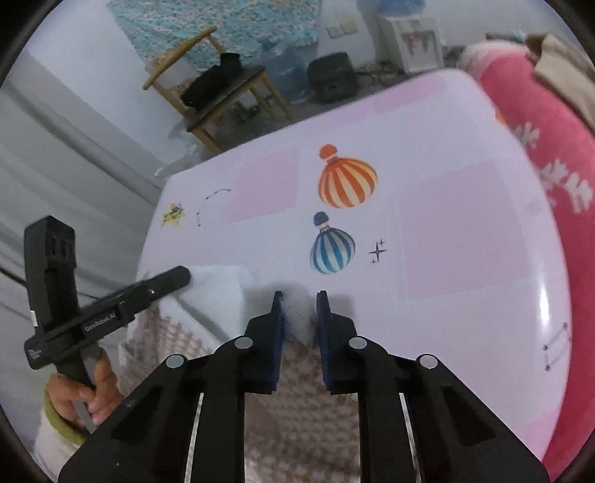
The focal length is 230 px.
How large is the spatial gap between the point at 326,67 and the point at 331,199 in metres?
1.14

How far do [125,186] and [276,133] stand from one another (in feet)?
4.55

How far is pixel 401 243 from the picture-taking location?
173mm

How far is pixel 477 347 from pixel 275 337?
0.437 feet

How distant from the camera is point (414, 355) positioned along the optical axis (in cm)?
13.1

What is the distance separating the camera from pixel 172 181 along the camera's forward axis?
0.41 m

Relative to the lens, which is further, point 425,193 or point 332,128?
point 332,128

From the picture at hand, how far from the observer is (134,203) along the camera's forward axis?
116.4cm

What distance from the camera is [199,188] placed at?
35.0 cm

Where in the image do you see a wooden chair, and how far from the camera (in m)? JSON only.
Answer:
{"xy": [249, 77], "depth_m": 0.714}

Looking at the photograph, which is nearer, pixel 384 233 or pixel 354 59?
pixel 384 233

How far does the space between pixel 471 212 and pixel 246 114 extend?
63.00 inches

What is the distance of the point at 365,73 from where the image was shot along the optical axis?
109.7 cm

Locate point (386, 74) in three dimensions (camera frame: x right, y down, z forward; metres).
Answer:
(0.486, -1.004, 1.017)

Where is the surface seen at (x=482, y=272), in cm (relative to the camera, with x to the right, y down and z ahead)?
(12.7, 2.1, 12.6)

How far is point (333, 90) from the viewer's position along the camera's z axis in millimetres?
1004

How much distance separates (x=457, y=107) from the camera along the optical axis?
0.17m

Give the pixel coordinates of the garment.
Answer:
(298, 405)
